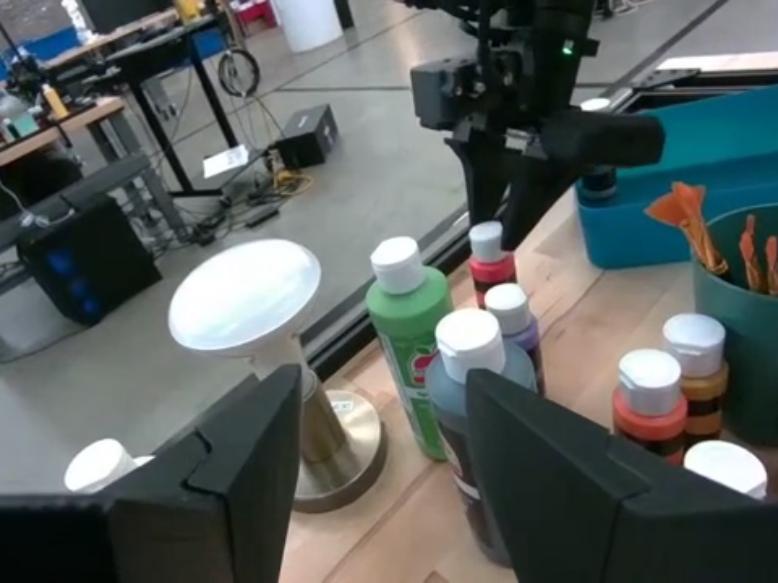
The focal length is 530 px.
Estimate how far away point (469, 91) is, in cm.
31.9
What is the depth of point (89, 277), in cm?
245.6
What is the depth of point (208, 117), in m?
4.289
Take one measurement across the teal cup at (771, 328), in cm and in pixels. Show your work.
Physical size ≈ 13.6 cm
Endpoints: (771, 204), (771, 446)
Apparent size = 446 − 204 = 242 px
